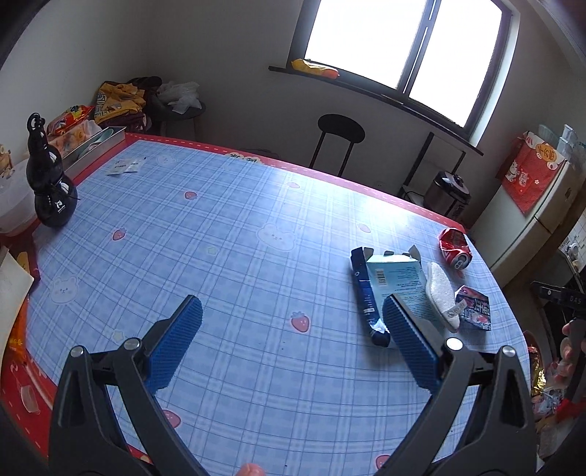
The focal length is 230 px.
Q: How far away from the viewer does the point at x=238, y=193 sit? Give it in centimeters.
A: approx. 43.2 centimeters
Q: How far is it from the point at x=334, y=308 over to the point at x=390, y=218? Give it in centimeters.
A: approx. 29.4 centimeters
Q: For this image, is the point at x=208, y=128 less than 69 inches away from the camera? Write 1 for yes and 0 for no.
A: 1
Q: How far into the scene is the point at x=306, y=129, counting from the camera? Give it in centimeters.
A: approx. 118.3 centimeters
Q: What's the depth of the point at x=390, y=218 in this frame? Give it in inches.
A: approx. 19.5 inches
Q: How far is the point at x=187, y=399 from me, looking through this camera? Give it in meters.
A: approx. 0.172 meters
